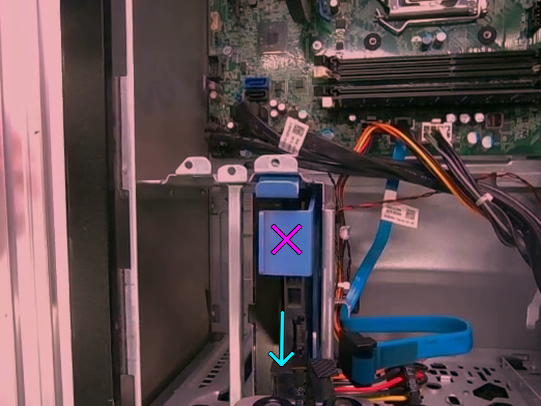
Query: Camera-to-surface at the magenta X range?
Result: around 16.5 cm
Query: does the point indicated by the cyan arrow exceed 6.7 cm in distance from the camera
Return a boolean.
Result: true
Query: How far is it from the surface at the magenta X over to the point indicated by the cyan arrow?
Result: around 5.0 cm
